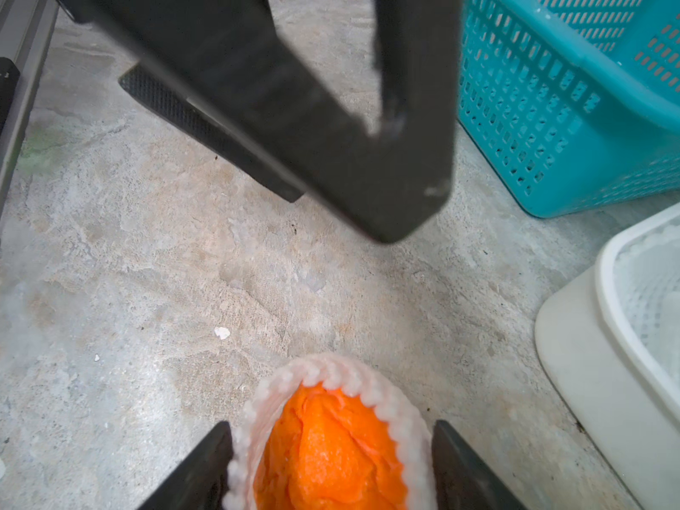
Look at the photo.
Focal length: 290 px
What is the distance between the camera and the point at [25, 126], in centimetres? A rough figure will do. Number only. 23
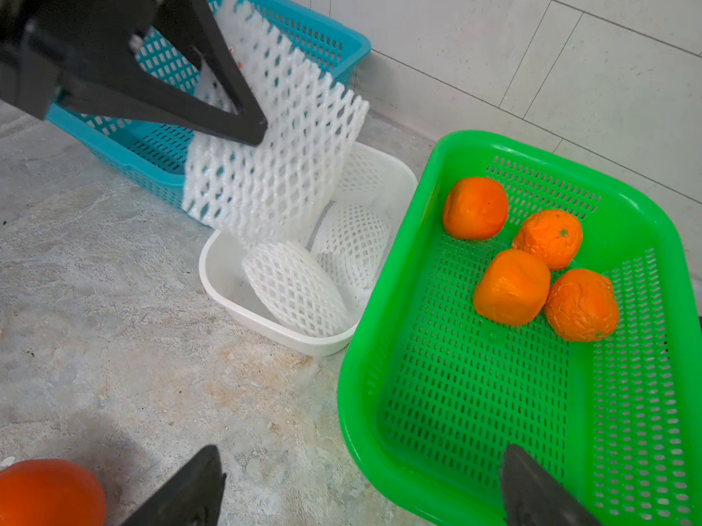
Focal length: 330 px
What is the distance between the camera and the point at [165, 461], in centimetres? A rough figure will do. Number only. 27
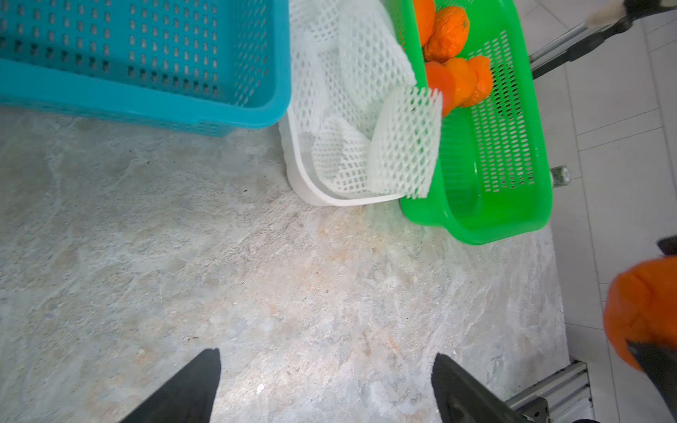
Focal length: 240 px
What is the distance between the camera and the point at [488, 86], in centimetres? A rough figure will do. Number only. 38
